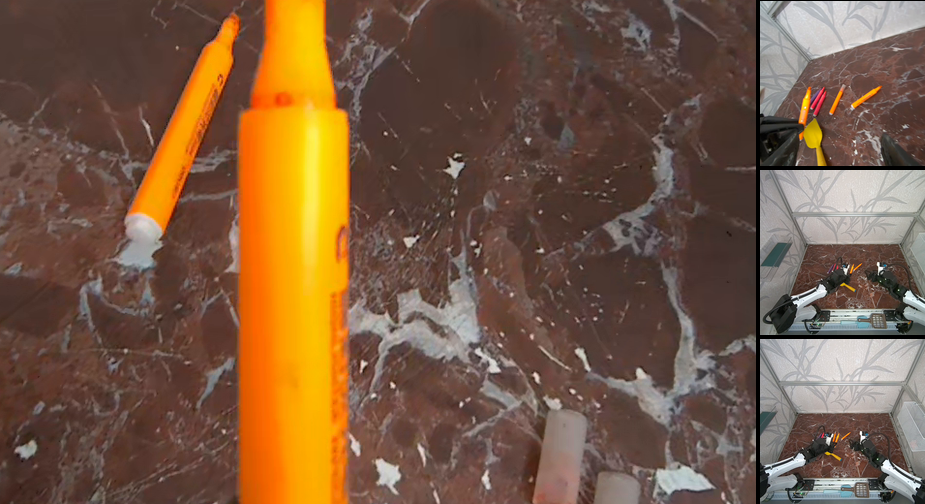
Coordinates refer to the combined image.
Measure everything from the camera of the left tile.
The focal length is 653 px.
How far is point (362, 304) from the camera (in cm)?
27.3
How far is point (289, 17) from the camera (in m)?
0.085
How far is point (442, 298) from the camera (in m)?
0.285
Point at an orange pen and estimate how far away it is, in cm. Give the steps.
Pixel: (291, 269)
Edge pixels: (239, 338), (346, 339)
Apparent span = sqrt((346 - 239)^2 + (339 - 338)^2) = 107 px
True span: about 1.4 cm
Depth = focal length * true span / apparent span = 653 * 1.4 / 107 = 8.5 cm
